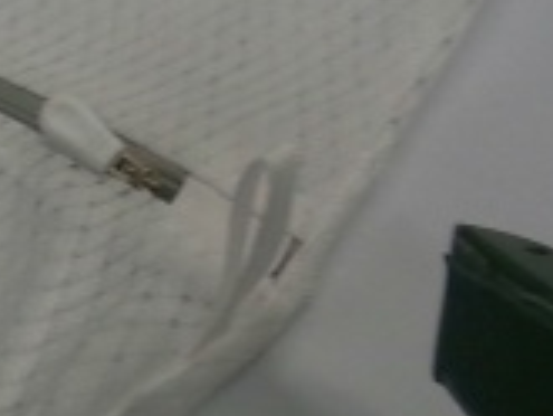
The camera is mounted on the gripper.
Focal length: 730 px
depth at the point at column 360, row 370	0.143 m
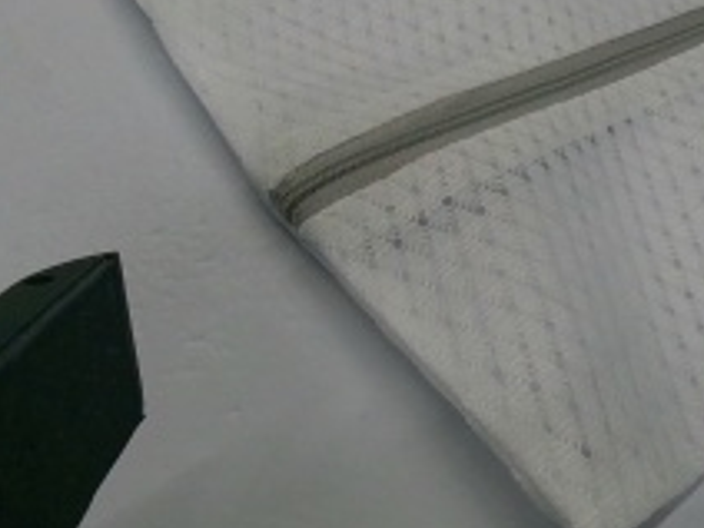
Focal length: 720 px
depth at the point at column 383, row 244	0.148 m
